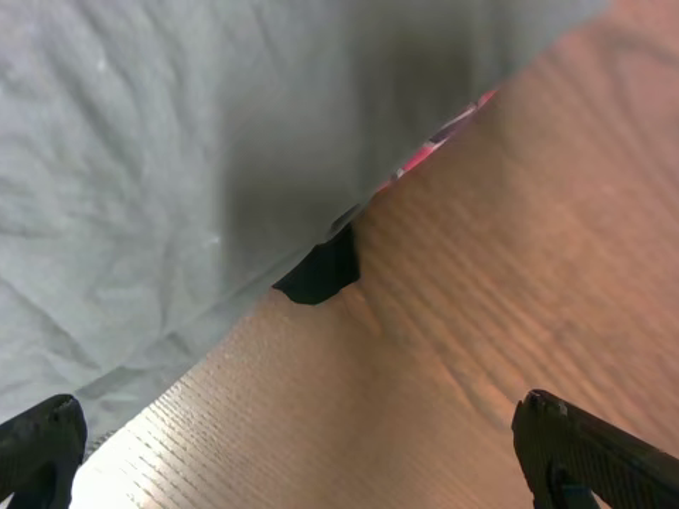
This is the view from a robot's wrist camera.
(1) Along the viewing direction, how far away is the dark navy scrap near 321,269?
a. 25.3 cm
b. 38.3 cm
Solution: a
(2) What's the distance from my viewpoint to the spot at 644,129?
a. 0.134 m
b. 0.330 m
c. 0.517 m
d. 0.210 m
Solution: b
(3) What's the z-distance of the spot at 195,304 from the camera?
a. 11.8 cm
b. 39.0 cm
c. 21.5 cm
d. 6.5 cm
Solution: c
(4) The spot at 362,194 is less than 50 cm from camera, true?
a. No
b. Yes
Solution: b
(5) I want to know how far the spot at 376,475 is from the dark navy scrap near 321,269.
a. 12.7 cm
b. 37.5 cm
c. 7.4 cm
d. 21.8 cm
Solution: a
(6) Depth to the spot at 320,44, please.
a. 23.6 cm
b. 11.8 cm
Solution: a
